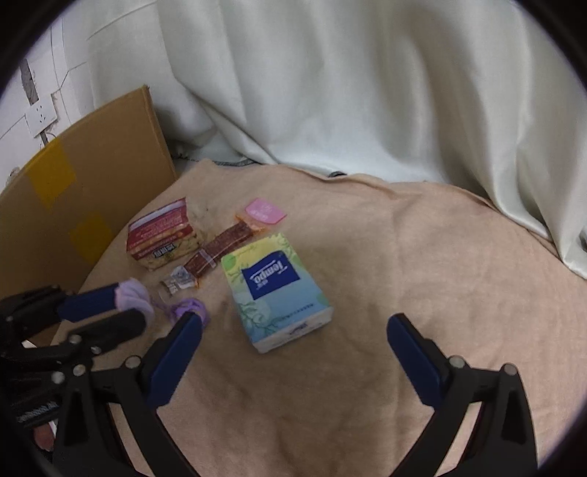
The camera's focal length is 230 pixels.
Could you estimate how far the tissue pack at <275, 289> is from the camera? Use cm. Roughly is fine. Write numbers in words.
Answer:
Thirteen centimetres
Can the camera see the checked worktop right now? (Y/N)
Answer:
N
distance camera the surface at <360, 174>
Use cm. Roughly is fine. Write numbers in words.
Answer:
Twenty-four centimetres
